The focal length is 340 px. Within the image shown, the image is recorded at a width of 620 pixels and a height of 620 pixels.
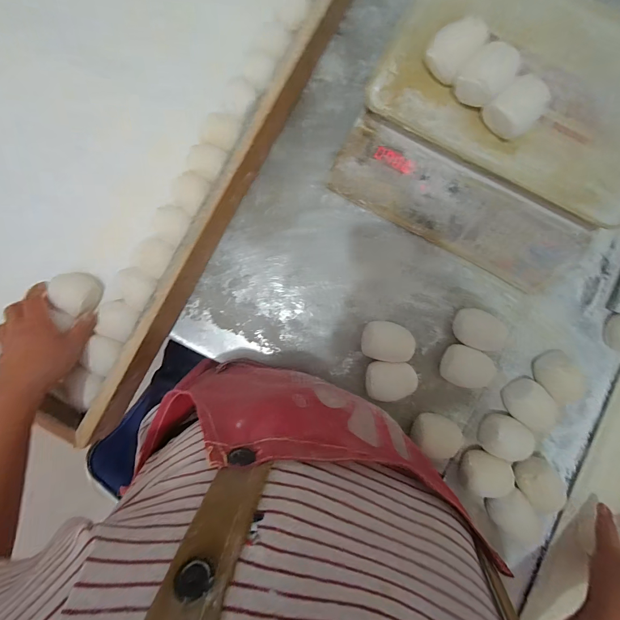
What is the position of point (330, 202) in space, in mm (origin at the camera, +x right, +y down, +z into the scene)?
(29, -156, 476)

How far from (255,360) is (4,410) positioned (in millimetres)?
270

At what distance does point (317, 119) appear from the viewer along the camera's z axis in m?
0.470

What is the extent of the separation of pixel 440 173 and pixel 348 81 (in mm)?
205

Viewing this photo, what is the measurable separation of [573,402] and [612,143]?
0.335m

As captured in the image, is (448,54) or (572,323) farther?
(572,323)

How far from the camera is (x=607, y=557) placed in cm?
41.9

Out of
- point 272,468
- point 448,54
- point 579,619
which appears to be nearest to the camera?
point 272,468

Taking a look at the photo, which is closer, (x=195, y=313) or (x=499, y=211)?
(x=499, y=211)

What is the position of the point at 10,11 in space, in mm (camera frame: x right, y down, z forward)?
(-439, -438, 462)

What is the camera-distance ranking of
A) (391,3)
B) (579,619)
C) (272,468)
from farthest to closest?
(391,3) > (579,619) > (272,468)

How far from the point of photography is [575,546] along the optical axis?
0.484m

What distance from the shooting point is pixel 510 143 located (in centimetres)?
37.9

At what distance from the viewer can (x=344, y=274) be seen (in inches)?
18.64

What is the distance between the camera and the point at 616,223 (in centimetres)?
38.3

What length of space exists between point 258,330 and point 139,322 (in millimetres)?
154

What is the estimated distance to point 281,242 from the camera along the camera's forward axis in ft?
1.573

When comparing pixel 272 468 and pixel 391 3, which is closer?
pixel 272 468

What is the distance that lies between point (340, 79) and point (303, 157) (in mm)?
132

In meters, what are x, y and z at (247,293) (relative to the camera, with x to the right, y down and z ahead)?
(-0.091, -0.025, 0.481)

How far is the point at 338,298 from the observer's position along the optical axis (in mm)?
476

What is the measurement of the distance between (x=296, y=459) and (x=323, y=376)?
223 mm

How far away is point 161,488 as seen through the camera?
23.3 centimetres
